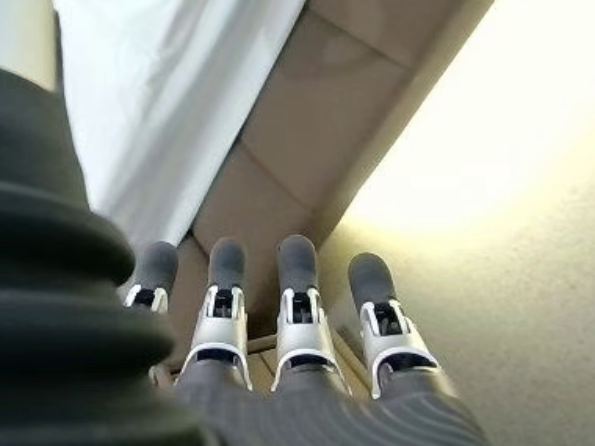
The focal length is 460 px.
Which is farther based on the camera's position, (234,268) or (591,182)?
(591,182)

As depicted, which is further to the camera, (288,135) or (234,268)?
(288,135)

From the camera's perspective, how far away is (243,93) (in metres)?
0.651

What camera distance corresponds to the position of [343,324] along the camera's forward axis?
795mm

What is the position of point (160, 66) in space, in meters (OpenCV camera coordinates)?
(-0.176, -0.201, 0.573)

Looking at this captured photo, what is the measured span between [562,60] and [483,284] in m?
0.288

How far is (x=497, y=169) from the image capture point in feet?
2.140

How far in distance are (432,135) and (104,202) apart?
1.603 feet

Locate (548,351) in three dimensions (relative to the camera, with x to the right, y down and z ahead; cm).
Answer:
(29.3, 15.3, 62.0)

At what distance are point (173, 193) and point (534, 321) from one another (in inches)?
20.44

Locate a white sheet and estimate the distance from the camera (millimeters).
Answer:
(198,28), 565 millimeters

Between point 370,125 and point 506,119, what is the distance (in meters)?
0.189

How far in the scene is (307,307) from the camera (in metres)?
0.173

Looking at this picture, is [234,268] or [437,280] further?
[437,280]

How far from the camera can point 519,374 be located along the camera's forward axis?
636 mm

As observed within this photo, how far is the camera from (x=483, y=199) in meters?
0.663

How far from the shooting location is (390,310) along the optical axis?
0.526 feet

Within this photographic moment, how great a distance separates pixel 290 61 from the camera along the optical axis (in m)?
0.623
